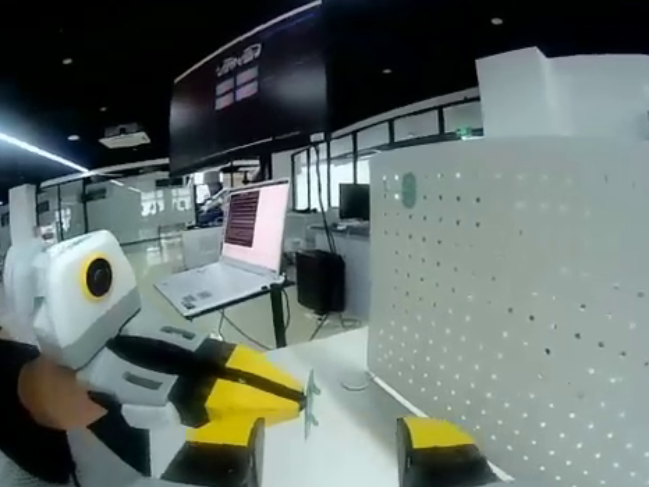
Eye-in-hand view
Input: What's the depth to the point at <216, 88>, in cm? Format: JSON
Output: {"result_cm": 68.0}
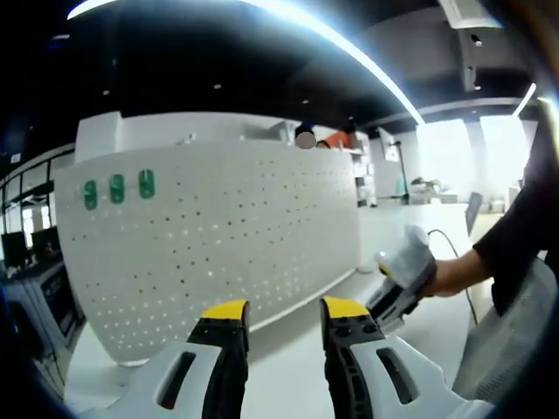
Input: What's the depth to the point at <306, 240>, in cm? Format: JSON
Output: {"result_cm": 41.1}
